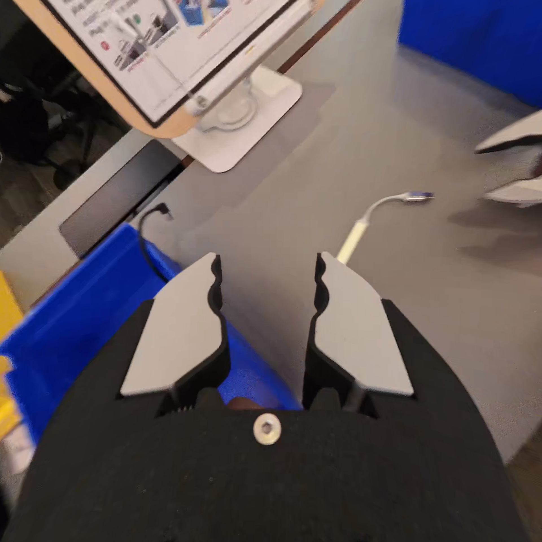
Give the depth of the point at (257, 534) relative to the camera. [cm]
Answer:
about 3.6 cm
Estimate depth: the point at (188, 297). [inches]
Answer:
about 3.6 in
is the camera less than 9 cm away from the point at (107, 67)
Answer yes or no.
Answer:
no
